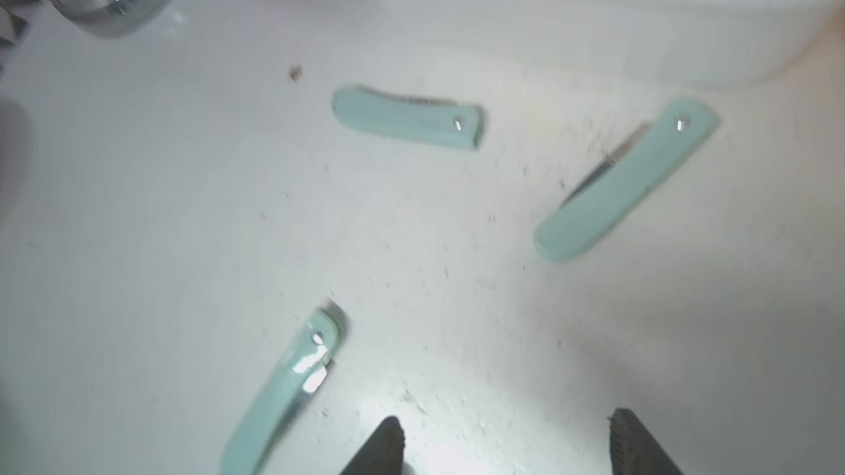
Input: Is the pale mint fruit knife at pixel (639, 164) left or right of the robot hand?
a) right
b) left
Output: a
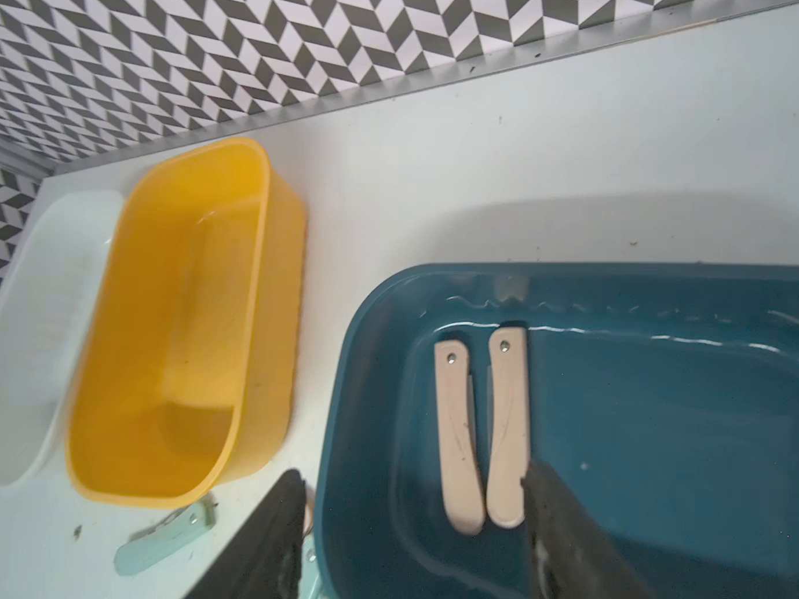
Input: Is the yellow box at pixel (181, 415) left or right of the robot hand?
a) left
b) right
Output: a
